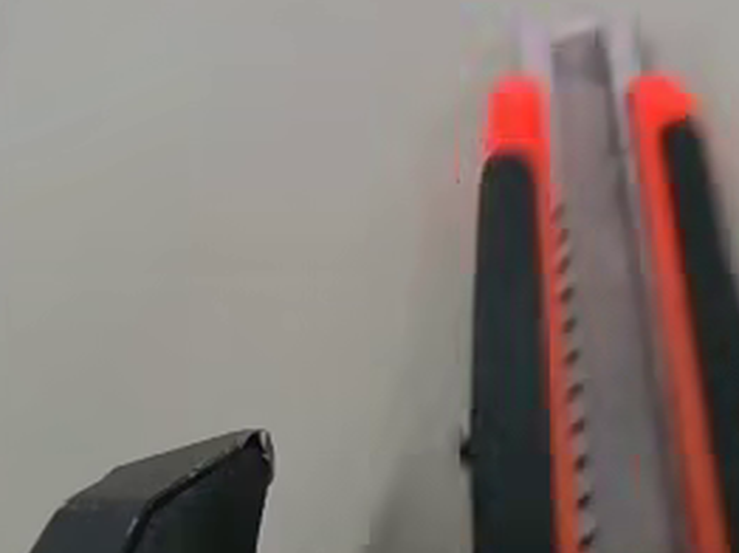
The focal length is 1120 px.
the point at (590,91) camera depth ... 15cm
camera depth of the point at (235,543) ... 9cm
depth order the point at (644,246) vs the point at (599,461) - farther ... the point at (644,246)
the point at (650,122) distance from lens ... 14cm
